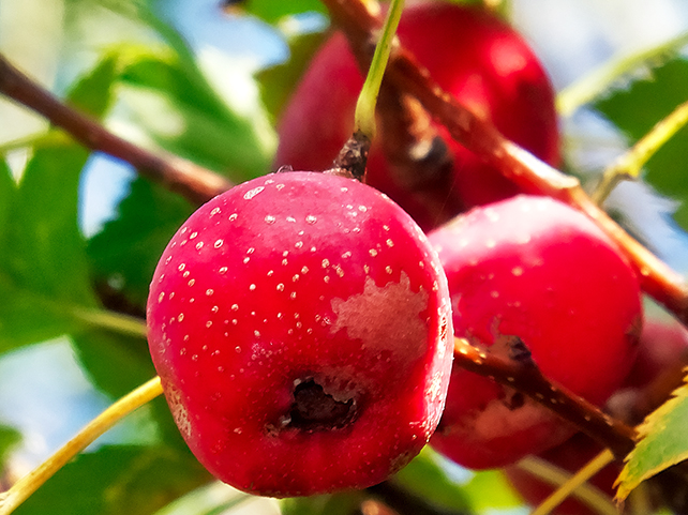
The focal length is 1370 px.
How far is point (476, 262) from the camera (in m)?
0.107
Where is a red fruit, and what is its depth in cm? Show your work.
Position in the image: (301, 333)
Endpoints: (272, 176), (327, 490)
Span in pixels = sqrt((327 - 272)**2 + (490 - 176)**2) = 319 px
True span ~ 2.0 cm
Distance = focal length * true span / span in pixels = 1370 * 2.0 / 319 = 8.6 cm
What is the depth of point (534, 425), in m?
0.106
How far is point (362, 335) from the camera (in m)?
0.082
